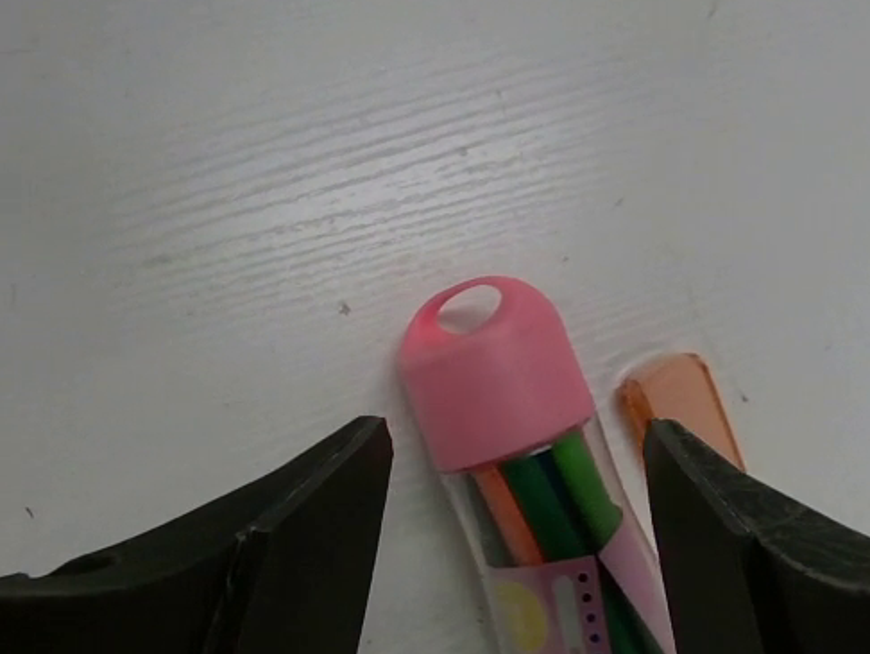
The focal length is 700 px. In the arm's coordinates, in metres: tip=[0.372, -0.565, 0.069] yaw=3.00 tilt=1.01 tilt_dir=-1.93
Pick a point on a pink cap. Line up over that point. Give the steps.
Pink cap: at (498, 389)
Where the gripper would land: (503, 431)
Gap right in the image ≈ -0.001 m
Gap up in the image ≈ 0.009 m
Image right, in the arm's axes = (cos(yaw), sin(yaw)) = (cos(3.00), sin(3.00)) = (-0.990, 0.141)
Image up, in the arm's axes = (-sin(yaw), cos(yaw)) = (-0.141, -0.990)
Move = gap right * image right + gap up * image up = -0.001 * (-0.990, 0.141) + 0.009 * (-0.141, -0.990) = (0.000, -0.009) m
New position = tip + move = (0.372, -0.565) + (0.000, -0.009) = (0.372, -0.574) m
Length of the move = sqrt(0.000^2 + (-0.009)^2) = 0.009 m
Lined up already (within 0.02 m)? 0.009 < 0.02, so yes
